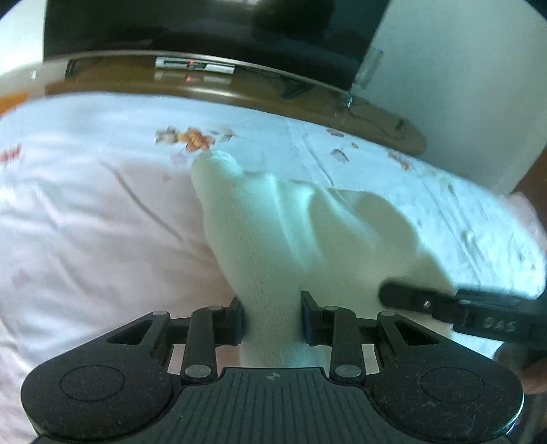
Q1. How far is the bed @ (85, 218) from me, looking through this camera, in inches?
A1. Roughly 6.4 in

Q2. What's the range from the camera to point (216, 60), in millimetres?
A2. Roughly 646 mm

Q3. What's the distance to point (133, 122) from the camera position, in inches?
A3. Roughly 10.3 in

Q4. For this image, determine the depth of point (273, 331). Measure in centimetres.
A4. Roughly 11.5 cm

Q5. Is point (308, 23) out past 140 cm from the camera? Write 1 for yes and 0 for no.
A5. 0

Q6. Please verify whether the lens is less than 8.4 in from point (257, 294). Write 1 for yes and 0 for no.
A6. 1

